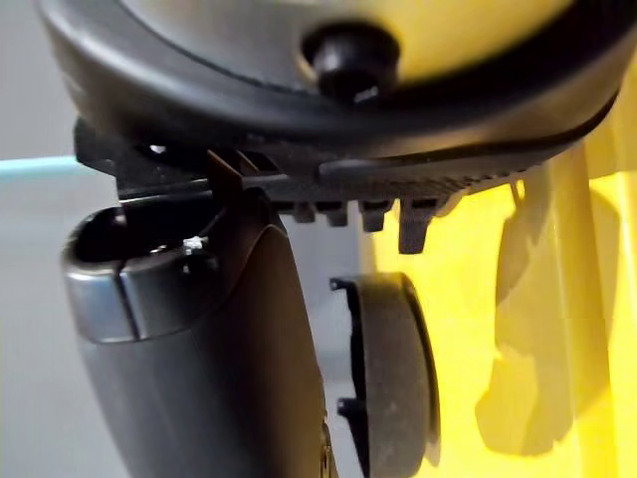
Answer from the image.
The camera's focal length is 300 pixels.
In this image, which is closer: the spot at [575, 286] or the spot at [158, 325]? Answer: spot at [158, 325]
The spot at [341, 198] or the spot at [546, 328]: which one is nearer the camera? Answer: spot at [341, 198]
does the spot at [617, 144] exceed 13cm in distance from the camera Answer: No
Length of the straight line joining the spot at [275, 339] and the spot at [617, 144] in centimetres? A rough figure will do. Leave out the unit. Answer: 11
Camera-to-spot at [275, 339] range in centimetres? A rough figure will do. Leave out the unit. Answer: 7
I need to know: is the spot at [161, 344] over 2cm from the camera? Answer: Yes
